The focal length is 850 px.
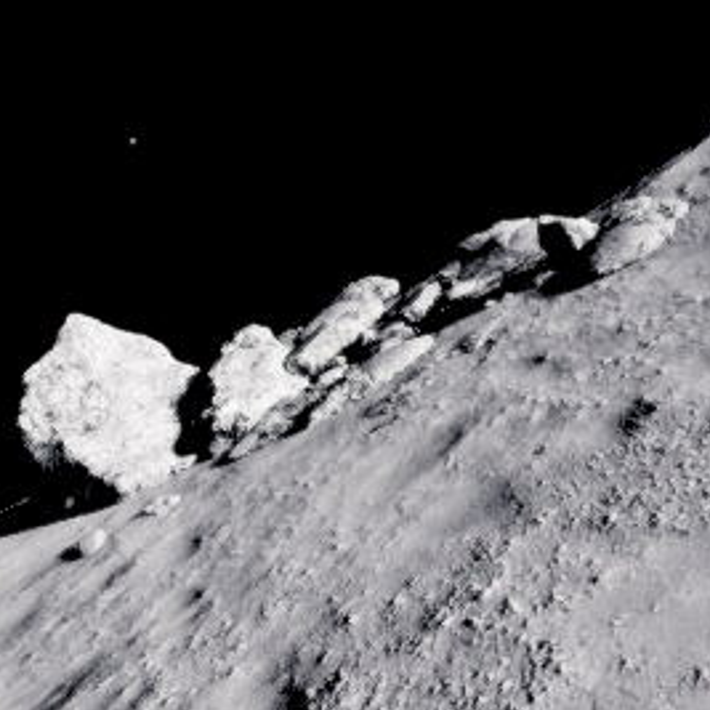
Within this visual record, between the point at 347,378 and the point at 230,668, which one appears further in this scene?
the point at 347,378

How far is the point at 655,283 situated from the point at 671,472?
4.25m

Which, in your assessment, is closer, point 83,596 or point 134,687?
point 134,687

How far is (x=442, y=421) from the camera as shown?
8939mm

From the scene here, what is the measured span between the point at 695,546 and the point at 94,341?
11.6m

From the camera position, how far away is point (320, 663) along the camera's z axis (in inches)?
227

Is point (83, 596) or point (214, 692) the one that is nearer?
point (214, 692)

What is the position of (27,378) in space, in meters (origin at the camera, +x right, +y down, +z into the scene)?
(-5.72, 0.43, 14.10)

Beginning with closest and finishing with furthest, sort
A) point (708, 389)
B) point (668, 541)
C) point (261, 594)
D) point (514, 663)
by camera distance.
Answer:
point (514, 663), point (668, 541), point (708, 389), point (261, 594)

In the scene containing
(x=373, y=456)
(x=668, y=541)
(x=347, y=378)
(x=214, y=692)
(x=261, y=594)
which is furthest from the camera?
(x=347, y=378)

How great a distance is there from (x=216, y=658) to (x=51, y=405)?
8.27 meters

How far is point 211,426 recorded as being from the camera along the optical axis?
40.8 feet

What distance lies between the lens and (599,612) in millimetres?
4811

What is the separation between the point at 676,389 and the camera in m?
6.99

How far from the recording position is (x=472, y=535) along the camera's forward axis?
6411 millimetres

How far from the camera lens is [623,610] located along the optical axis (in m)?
4.73

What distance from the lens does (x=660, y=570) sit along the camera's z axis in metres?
4.90

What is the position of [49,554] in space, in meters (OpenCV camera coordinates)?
(-4.33, 2.77, 11.61)

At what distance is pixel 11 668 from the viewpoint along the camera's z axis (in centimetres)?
829

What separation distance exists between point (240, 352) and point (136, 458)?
8.15ft

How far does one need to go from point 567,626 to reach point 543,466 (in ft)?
7.11

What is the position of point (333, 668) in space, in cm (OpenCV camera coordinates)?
(-20, 195, 563)

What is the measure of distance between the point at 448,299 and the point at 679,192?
339cm
